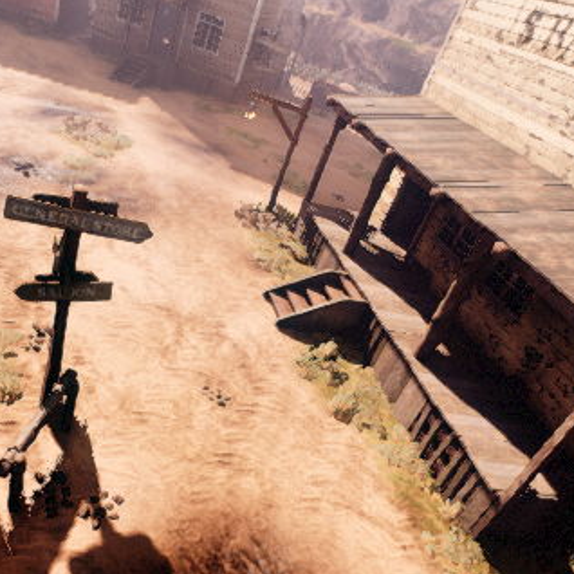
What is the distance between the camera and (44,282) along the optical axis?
6.66 metres

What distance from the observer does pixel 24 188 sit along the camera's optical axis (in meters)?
13.7

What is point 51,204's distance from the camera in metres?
6.22

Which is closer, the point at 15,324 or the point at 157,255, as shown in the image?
the point at 15,324

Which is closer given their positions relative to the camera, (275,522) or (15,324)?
(275,522)

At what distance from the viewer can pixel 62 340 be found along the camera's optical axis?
7.24 m

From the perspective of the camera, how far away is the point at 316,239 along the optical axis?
15390mm

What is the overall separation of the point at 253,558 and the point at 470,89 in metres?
11.3

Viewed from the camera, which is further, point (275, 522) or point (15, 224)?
point (15, 224)

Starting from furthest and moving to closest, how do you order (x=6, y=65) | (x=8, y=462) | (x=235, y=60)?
1. (x=235, y=60)
2. (x=6, y=65)
3. (x=8, y=462)

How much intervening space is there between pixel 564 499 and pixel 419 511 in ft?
6.44

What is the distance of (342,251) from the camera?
1411 cm

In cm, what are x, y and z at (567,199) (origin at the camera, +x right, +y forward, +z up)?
(438, 1036, 132)

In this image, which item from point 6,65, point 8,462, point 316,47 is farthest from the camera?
point 316,47

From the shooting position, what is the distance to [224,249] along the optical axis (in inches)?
571

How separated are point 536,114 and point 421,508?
7656 millimetres

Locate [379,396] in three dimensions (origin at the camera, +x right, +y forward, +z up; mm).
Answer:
(1658, 10997, -2071)

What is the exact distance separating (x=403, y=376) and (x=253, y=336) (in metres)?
2.89

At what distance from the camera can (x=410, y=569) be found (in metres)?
7.80

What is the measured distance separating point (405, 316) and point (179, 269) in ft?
16.0

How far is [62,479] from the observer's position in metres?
6.80

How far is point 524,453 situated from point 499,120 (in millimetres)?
6978

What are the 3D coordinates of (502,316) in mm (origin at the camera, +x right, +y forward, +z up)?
(3951, 11725, -637)
